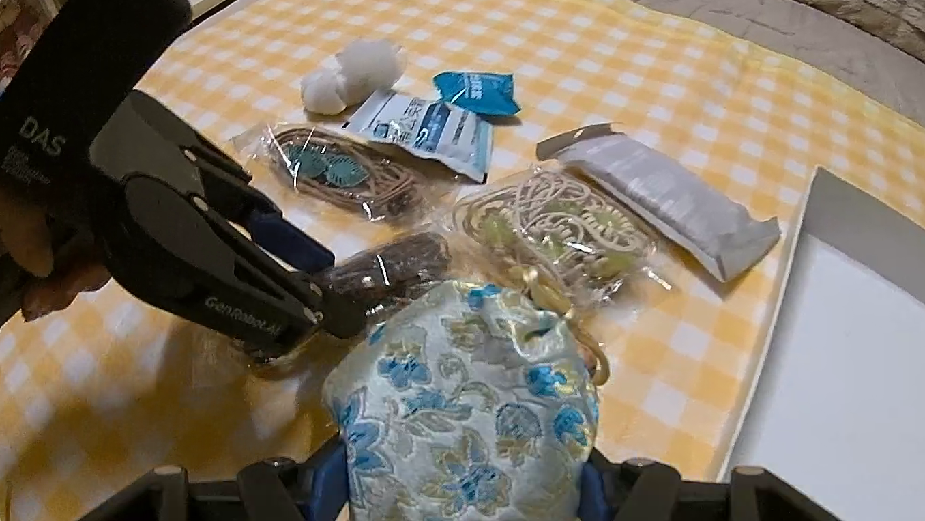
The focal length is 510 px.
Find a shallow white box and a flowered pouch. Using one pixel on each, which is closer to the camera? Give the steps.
Shallow white box: pixel (874, 392), depth ≈ 21.0 cm
Flowered pouch: pixel (464, 407), depth ≈ 11.4 cm
Comparison: 11.4 < 21.0
Closer to the camera: flowered pouch
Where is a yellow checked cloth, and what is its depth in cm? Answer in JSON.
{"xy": [85, 399], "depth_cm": 22.0}
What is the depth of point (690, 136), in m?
0.34
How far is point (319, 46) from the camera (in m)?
0.42
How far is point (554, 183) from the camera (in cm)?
27.3
